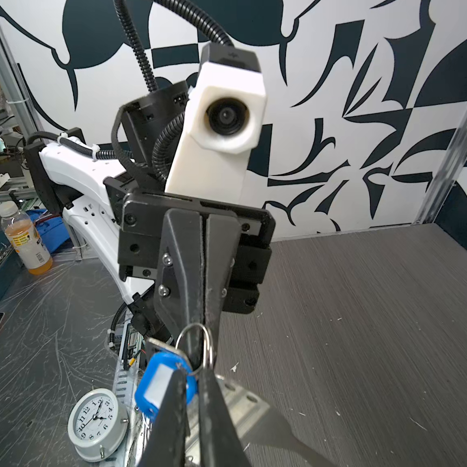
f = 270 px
[request] Should the jaws be shifted right to match up with the round alarm clock seen at (98,422)? Answer yes or no.
[reply] No.
[request] 40 cm forward along the gripper axis — would that still leave it short of the round alarm clock seen at (98,422)? Answer yes or no.
[reply] No.
